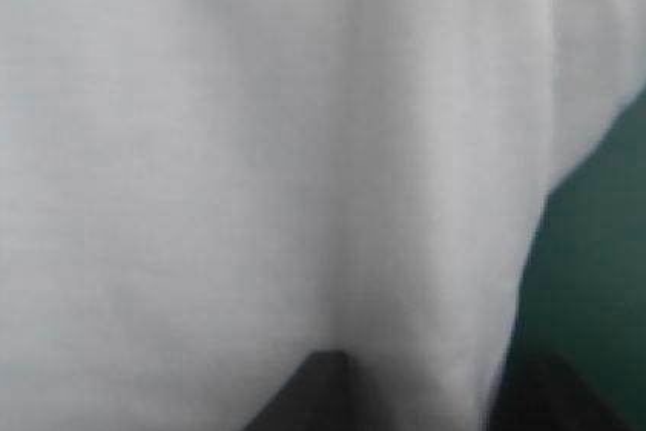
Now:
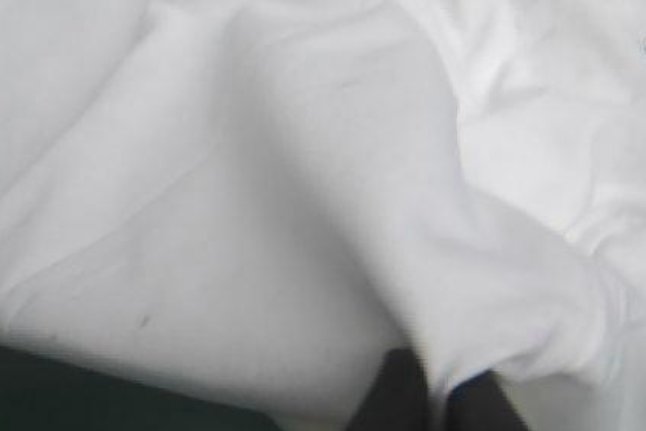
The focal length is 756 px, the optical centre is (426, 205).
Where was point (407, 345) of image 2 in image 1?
moved
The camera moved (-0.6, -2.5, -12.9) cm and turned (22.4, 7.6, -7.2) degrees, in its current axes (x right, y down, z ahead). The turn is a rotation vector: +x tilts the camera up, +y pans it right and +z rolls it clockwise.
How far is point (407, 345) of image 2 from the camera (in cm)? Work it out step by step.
Match in image 1: it moved, so can't triangulate
Estimated depth ≈ 13.2 cm
